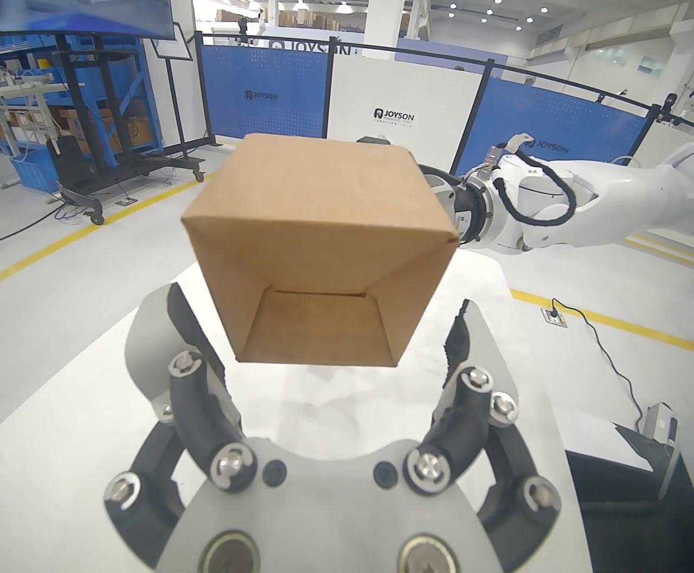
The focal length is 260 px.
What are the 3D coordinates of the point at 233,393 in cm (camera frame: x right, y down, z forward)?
(-11.1, 11.6, 29.2)

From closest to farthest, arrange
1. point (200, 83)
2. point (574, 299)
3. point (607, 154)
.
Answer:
point (574, 299), point (607, 154), point (200, 83)

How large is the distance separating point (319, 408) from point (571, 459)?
2.053ft

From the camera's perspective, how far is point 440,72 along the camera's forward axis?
2.15 metres

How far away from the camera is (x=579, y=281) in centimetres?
175.6

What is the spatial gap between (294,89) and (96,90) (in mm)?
1726

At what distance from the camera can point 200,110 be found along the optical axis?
3.01 m

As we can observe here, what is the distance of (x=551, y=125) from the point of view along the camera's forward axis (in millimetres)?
2139

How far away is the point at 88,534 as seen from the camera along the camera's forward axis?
177 mm

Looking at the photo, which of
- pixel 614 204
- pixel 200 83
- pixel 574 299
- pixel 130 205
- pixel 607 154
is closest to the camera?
pixel 614 204

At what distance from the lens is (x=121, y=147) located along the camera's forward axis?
6.689 ft

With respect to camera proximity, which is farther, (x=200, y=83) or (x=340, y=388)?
(x=200, y=83)

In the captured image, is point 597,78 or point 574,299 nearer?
point 574,299

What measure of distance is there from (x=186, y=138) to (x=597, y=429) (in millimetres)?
3916

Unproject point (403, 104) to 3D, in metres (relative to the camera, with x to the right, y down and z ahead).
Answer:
(0.686, -1.769, 2.400)

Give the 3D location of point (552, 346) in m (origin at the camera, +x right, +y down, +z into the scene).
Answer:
(1.134, 0.283, 1.277)

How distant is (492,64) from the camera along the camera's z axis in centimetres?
201.0

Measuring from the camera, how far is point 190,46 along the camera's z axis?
2.56 meters

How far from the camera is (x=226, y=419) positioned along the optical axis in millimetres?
72

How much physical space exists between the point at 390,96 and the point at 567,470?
2.96 metres

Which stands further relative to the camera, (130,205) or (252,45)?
(252,45)

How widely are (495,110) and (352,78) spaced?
1354 mm

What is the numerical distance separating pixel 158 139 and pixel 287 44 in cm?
165.4
